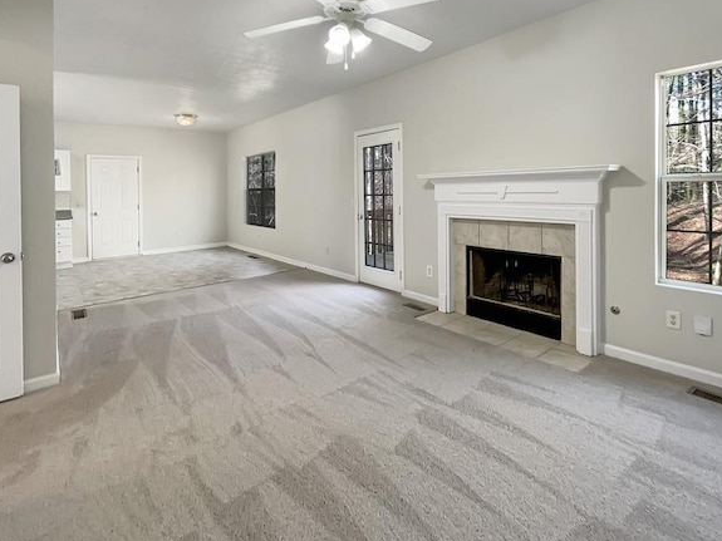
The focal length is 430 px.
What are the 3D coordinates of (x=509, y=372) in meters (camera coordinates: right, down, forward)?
(1.05, 0.72, 3.08)

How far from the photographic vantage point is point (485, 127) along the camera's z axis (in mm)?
4119

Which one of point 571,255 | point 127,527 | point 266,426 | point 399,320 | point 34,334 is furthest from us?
point 399,320

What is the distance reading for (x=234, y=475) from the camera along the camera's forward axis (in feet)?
6.43

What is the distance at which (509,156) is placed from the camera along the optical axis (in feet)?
12.9

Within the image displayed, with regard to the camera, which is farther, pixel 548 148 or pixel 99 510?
pixel 548 148

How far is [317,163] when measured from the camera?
6.61 metres

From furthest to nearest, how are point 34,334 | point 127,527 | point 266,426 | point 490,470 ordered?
point 34,334, point 266,426, point 490,470, point 127,527

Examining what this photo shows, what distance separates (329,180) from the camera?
638cm

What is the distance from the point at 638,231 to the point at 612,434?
5.14ft

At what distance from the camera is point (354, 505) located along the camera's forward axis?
1772 mm

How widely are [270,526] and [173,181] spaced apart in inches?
343

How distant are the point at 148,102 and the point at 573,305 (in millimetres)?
6298

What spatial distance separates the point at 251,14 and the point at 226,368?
8.97 feet

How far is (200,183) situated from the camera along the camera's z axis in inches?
370

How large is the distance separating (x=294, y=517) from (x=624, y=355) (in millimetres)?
2760

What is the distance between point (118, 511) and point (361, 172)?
4.75m

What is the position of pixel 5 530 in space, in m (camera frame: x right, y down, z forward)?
(-1.34, 0.98, 1.62)

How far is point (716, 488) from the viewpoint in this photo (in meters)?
1.89

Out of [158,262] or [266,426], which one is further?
[158,262]

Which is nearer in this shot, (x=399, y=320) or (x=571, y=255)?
(x=571, y=255)

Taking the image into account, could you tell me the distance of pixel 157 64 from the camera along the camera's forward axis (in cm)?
458

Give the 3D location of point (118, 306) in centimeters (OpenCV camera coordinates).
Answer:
(-276, 41, 487)
